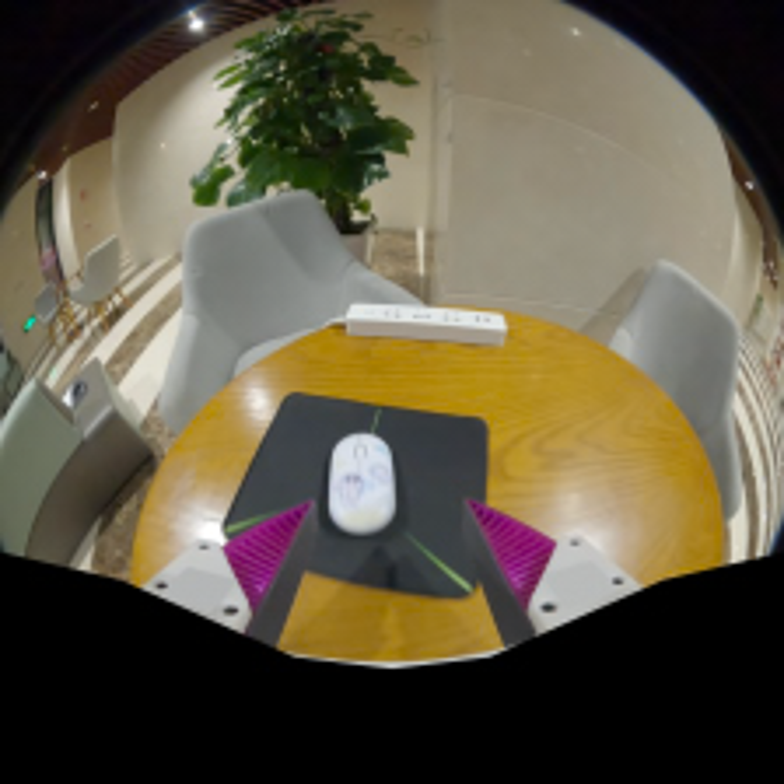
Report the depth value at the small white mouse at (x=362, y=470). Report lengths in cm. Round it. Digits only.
27
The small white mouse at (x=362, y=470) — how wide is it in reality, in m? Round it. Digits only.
0.06
